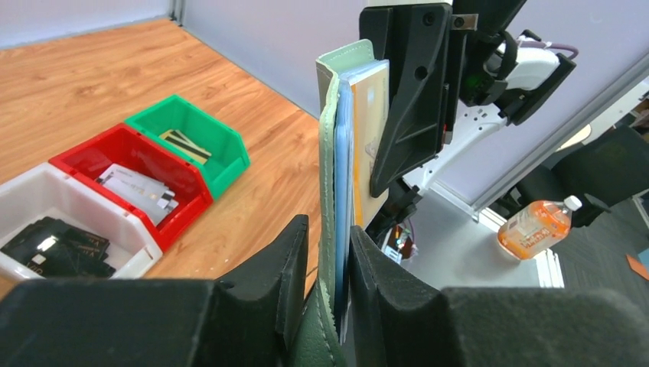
Can you tell how far the red tray at pixel (x=126, y=183) is from the camera?
=> about 50.7 centimeters
What depth does the camera see point (x=565, y=253) at?
=> about 275.8 centimeters
If you measured from the camera, would point (x=232, y=194) or point (x=541, y=147) be closer?
=> point (x=232, y=194)
depth from camera for point (x=591, y=242)
=> about 309.1 centimeters
Say which is nearer to the lens: point (x=465, y=204) or point (x=574, y=127).
=> point (x=574, y=127)
So how far away from us is point (x=612, y=222) in this picture?
=> about 362.5 centimeters
Estimate how far point (x=465, y=204) lies from the red tray at pixel (x=126, y=183) in the physical scene.
=> about 80.8 centimeters
